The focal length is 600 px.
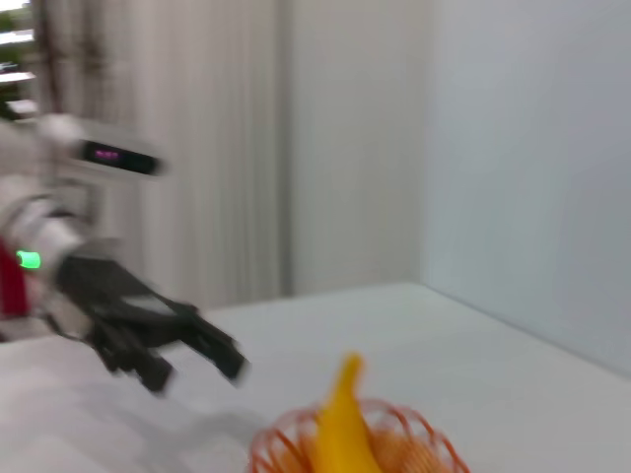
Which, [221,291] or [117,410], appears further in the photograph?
[221,291]

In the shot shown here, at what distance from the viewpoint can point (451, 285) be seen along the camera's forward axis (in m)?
0.900

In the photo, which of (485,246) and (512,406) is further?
(485,246)

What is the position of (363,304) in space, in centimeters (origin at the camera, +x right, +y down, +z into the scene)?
(5.9, 9.4, 84.9)

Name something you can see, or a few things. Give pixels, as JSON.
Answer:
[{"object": "basket", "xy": [281, 444]}, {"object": "banana", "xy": [340, 429]}]

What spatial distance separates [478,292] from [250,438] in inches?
17.44

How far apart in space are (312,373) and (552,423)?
9.20 inches

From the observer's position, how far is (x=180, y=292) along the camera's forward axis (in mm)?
1813

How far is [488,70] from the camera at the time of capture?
80.1 centimetres

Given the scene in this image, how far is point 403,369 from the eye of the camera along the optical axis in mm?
629

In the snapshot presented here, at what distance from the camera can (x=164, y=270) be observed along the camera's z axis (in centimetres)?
179.8

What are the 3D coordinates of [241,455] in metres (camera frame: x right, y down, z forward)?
(-0.064, 0.173, 0.476)

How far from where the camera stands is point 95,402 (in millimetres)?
577

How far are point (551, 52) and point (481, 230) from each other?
247 mm

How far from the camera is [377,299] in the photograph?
874 millimetres

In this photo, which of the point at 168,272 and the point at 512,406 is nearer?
the point at 512,406

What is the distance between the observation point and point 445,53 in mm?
913
